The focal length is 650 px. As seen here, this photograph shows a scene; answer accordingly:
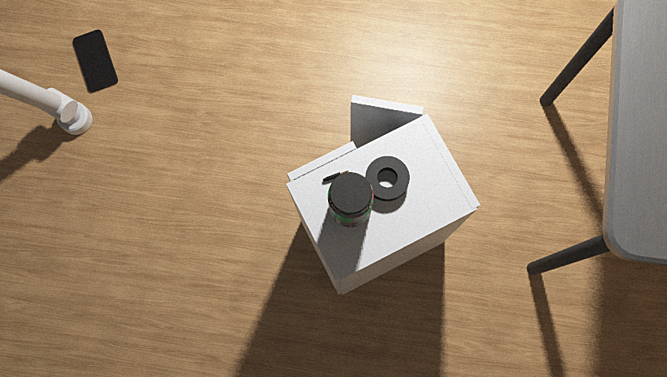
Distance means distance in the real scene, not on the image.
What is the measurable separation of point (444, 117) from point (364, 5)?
0.329 m

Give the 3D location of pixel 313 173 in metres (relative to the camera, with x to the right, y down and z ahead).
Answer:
(-0.032, -0.024, 1.041)

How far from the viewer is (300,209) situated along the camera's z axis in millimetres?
1028

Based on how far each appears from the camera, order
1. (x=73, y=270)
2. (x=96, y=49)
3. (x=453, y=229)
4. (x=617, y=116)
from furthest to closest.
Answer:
(x=96, y=49)
(x=73, y=270)
(x=453, y=229)
(x=617, y=116)

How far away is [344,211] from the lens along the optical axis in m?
0.919

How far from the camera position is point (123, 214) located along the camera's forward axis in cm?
142.7

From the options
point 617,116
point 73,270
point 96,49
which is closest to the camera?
point 617,116

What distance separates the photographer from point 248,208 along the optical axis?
4.671ft

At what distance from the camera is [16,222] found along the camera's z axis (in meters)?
1.428

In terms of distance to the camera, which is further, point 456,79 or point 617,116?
point 456,79

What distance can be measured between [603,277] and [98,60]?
1.216m

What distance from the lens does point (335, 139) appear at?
4.770 ft

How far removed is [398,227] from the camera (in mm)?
1019

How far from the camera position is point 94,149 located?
1461 mm

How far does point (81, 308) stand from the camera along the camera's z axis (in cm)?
138.4

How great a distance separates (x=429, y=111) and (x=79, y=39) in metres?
0.825

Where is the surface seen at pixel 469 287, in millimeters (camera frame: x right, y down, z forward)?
(288, 210, 1376)

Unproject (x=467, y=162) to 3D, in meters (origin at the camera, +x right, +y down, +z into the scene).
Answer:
(0.295, -0.058, 1.436)

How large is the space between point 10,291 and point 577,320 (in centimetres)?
120.1

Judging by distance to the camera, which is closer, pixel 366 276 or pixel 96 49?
pixel 366 276

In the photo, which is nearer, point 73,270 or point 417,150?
point 417,150

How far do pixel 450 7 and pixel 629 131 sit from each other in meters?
0.668

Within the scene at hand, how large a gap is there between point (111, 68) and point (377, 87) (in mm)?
610
